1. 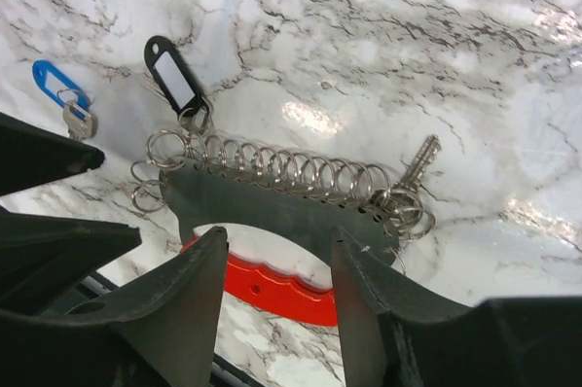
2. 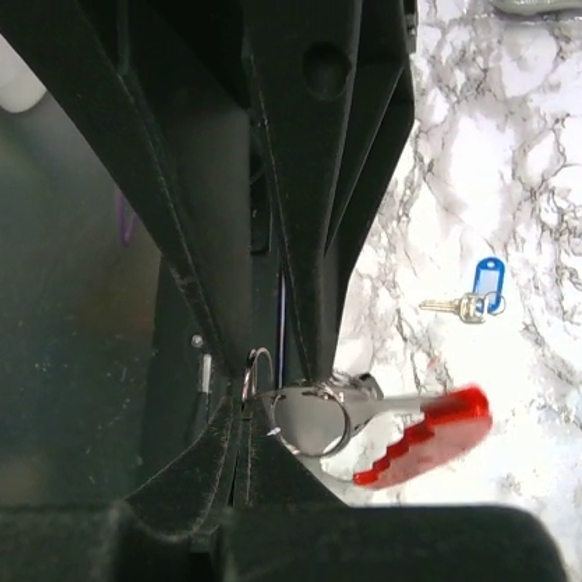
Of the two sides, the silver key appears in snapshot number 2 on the right.
